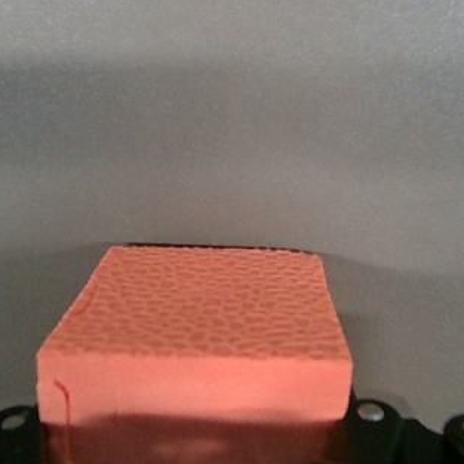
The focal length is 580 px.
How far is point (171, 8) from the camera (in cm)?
15.2
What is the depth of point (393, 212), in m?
0.158
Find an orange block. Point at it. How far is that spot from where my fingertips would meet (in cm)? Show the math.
Where the fingertips would meet: at (207, 358), depth ≈ 16.4 cm
Orange block: at (193, 372), depth ≈ 10.5 cm
Forward = object depth - fingertip depth = 10.5 - 16.4 = -5.9 cm
Right of the fingertips ≈ 0.1 cm
Down from the fingertips ≈ -1.9 cm
Distance = sqrt(forward^2 + right^2 + down^2) = sqrt((-5.9)^2 + 0.1^2 + (-1.9)^2) = 6.2 cm
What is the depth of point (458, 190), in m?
0.155
